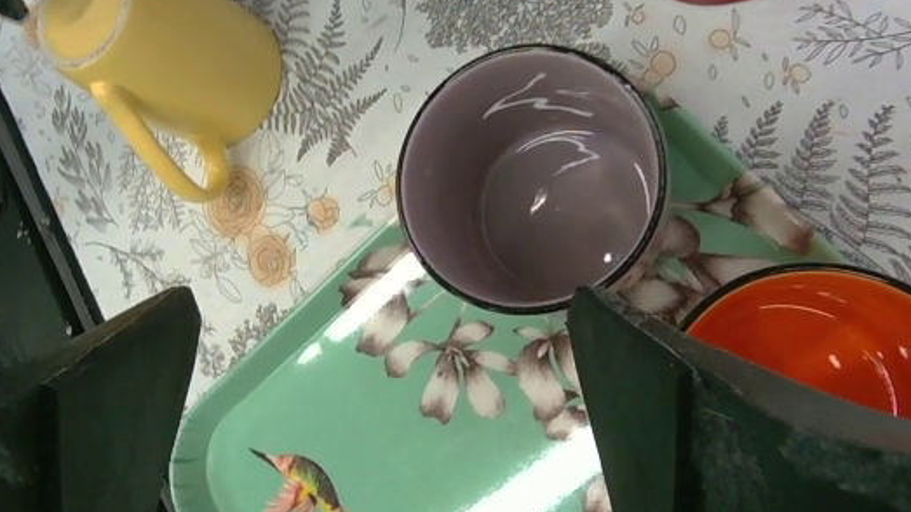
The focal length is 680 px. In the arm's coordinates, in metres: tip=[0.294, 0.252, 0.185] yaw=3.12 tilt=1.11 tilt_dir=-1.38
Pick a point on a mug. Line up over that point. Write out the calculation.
Mug: pixel (173, 58)
Spot straight below the gripper: (534, 330)
Offset right in the image ≈ -0.146 m
Offset up in the image ≈ 0.126 m
Image right, in the arm's axes = (cos(yaw), sin(yaw)) = (cos(3.12), sin(3.12)) = (-1.000, 0.022)
Image up, in the arm's axes = (-sin(yaw), cos(yaw)) = (-0.022, -1.000)
Move = offset right × image right + offset up × image up = -0.146 × (-1.000, 0.022) + 0.126 × (-0.022, -1.000) = (0.143, -0.129) m
Target = tip + move = (0.294, 0.252) + (0.143, -0.129) = (0.437, 0.123) m
Length of the move = √(0.143² + (-0.129)²) = 0.193 m
Lined up before the move (within 0.02 m)? 0.193 ≥ 0.02, so no
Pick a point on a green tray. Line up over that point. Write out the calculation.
Green tray: pixel (467, 511)
Spot straight below the gripper: (534, 330)
Offset right in the image ≈ -0.033 m
Offset up in the image ≈ -0.078 m
Image right, in the arm's axes = (cos(yaw), sin(yaw)) = (cos(3.12), sin(3.12)) = (-1.000, 0.022)
Image up, in the arm's axes = (-sin(yaw), cos(yaw)) = (-0.022, -1.000)
Move = offset right × image right + offset up × image up = -0.033 × (-1.000, 0.022) + (-0.078) × (-0.022, -1.000) = (0.035, 0.077) m
Target = tip + move = (0.294, 0.252) + (0.035, 0.077) = (0.329, 0.329) m
Length of the move = √(0.035² + 0.077²) = 0.085 m
Lined up before the move (within 0.02 m)? 0.085 ≥ 0.02, so no
